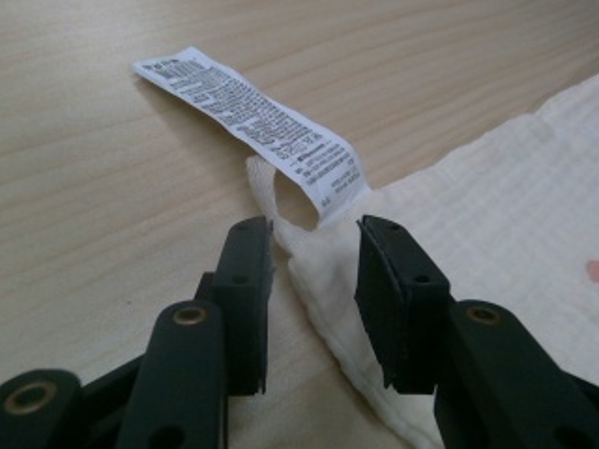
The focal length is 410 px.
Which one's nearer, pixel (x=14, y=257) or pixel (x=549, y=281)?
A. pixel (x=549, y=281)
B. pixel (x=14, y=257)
B
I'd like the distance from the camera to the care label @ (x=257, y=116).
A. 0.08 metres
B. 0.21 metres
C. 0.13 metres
C
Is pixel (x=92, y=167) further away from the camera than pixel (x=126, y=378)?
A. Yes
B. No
A
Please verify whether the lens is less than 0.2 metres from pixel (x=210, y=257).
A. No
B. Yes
B
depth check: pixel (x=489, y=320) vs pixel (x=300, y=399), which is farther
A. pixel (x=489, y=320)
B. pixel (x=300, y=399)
B
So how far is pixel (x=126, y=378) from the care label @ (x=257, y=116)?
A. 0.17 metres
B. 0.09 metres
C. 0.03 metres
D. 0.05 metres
B
